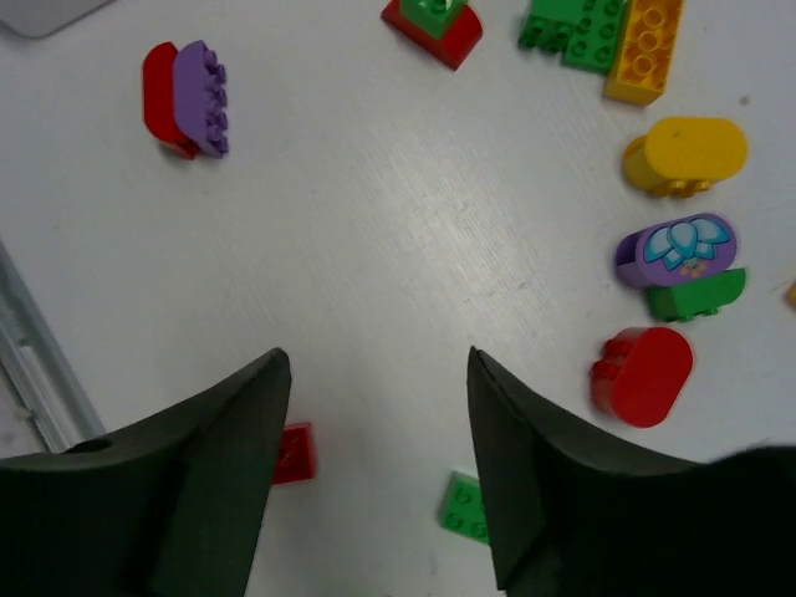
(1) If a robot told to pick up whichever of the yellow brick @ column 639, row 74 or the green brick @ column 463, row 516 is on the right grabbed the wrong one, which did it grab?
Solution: the green brick
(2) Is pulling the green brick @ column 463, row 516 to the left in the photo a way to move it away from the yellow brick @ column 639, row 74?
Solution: yes
